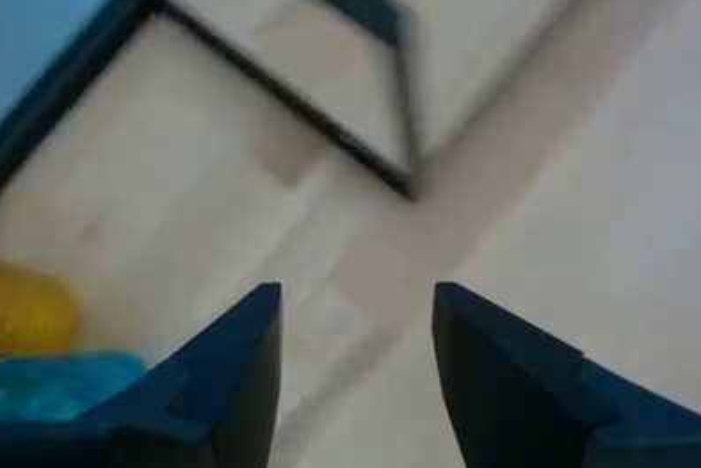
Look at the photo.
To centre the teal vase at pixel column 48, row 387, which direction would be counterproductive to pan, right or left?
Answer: Right
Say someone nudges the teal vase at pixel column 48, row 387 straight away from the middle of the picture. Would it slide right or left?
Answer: Left
